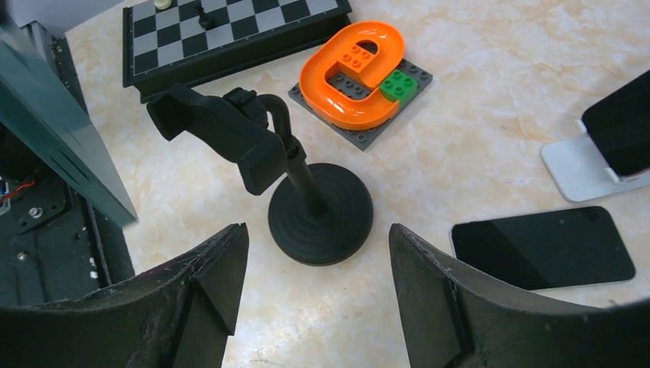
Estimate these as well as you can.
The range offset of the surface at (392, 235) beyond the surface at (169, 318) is 69 mm.
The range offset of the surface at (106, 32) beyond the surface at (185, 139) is 110 mm.
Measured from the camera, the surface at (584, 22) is 403 mm away.
